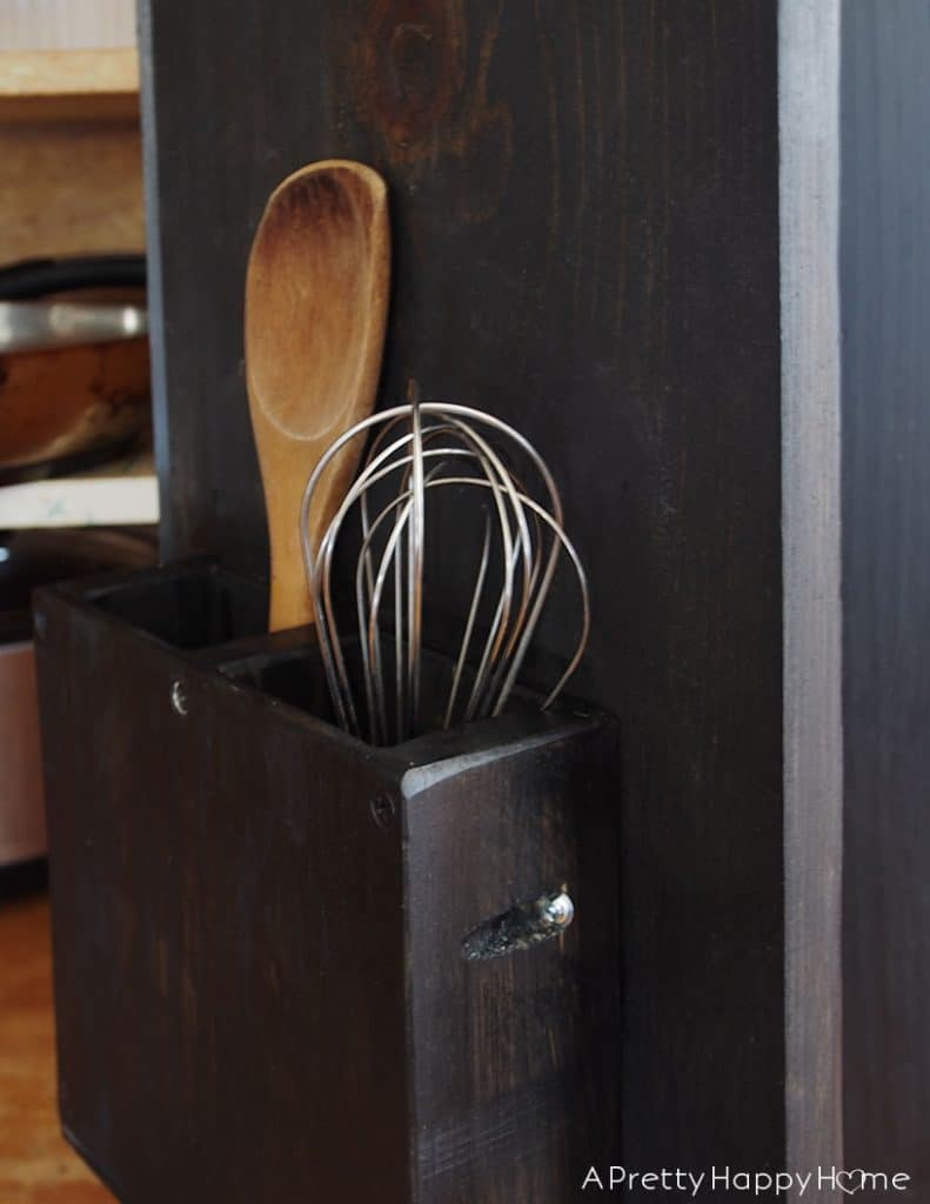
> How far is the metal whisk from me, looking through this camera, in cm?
87.6
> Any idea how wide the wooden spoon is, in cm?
5.5
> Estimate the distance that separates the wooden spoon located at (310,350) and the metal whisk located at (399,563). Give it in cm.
13.2
